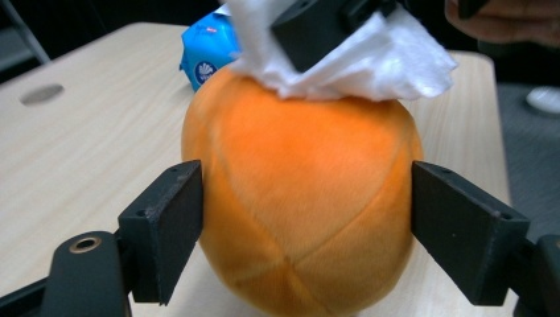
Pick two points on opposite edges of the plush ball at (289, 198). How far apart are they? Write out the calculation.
True size ≈ 6.5 cm
Endpoints: (203, 182), (409, 222)
Apparent size = √((409 - 203)² + (222 - 182)²) = 210 px
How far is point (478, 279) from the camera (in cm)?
6.7
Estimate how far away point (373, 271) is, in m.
0.083
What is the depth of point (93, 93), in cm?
35.8
